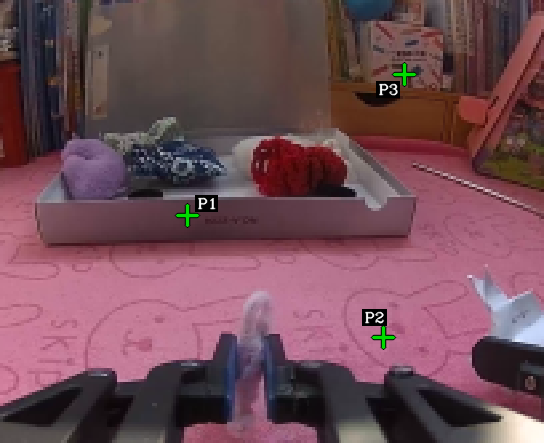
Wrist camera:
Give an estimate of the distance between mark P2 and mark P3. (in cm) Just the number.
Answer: 46.9
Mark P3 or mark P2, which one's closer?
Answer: mark P2
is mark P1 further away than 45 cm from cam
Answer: No
